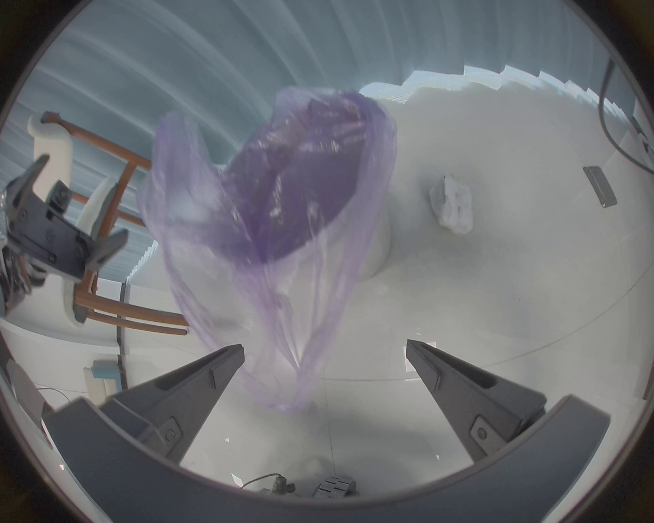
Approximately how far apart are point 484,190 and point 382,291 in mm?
289

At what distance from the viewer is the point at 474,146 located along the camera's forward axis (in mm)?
280

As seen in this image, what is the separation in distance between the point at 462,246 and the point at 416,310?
0.464 ft

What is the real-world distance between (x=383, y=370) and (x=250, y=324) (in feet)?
0.976

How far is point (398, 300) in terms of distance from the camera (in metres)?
0.300

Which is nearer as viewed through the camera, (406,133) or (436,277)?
(436,277)

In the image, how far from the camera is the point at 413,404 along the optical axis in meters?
0.218

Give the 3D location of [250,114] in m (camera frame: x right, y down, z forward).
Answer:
(-0.250, -0.483, 0.455)

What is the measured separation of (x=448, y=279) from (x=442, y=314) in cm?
6.2

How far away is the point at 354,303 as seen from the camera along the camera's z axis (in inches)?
13.14

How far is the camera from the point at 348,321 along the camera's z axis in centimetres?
32.3

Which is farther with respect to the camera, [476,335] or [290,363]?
[290,363]

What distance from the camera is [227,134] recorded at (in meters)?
0.508

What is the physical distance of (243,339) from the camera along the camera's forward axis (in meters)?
0.375

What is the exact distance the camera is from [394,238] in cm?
33.2

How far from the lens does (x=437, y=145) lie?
1.050ft

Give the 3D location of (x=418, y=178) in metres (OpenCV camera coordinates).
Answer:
(0.197, -0.177, 0.334)

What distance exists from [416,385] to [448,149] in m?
0.470

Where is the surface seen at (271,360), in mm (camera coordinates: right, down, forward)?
(-115, 210, 337)

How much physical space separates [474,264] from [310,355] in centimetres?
33.9
